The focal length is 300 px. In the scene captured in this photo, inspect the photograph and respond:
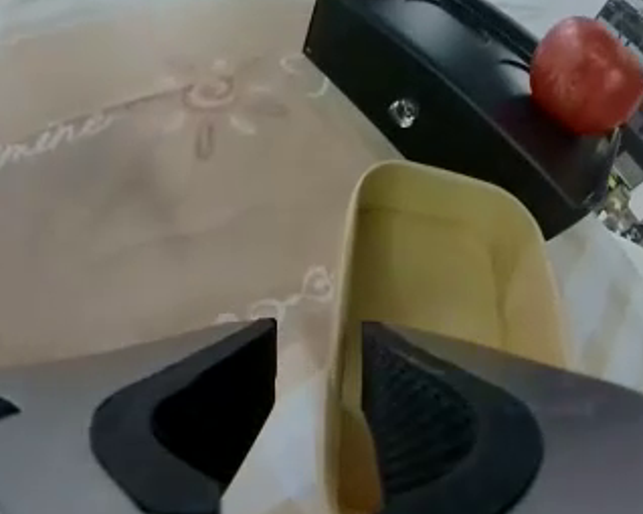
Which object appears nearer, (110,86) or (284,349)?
(284,349)

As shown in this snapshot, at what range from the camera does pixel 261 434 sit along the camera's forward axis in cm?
13.2

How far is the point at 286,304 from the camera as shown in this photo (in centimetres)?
15.5

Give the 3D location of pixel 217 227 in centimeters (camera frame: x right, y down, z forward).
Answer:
(-5.6, -1.4, 15.9)

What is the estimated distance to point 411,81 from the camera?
0.168m

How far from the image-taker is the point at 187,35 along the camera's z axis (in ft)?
0.680

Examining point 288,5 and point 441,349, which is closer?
point 441,349

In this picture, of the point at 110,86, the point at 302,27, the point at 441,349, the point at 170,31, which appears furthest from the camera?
the point at 302,27

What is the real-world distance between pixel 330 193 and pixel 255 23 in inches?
8.02

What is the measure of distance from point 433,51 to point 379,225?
12.3 centimetres

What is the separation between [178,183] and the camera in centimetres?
16.2

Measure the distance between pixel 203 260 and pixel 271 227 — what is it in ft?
0.132

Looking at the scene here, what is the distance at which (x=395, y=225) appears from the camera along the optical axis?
16.9 cm

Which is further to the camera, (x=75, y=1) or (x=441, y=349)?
(x=75, y=1)

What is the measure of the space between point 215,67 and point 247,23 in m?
0.084

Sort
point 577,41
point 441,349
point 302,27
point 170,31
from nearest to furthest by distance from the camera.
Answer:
point 441,349
point 577,41
point 170,31
point 302,27

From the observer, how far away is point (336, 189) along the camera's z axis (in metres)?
0.186

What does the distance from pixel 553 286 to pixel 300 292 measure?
5.18 inches

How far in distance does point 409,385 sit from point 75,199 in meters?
0.181

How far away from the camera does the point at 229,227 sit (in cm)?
16.1

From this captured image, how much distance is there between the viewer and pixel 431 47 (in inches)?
6.49

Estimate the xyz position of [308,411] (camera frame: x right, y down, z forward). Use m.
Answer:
(-0.006, 0.071, 0.140)

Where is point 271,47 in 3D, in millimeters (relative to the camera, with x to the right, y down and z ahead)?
(-45, -182, 225)
